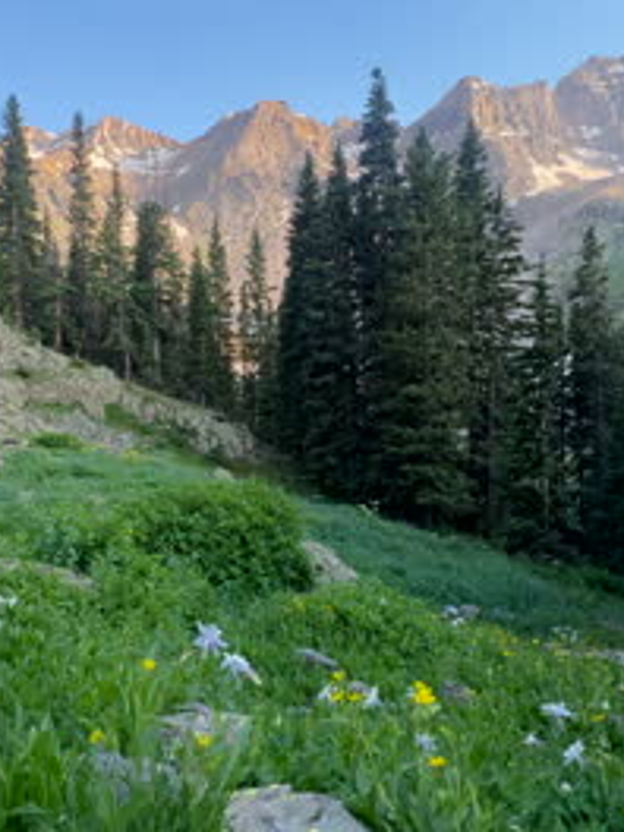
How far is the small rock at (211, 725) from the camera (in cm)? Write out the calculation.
Edges: (162, 720), (250, 725)
True size ≈ 34.3 cm
Size in the image = √((250 − 162)² + (725 − 720)²) = 88 px
Focal length ≈ 730 px
Distance from the camera = focal length × true size ÷ size in the image = 730 × 34.3 ÷ 88 = 284.5 cm
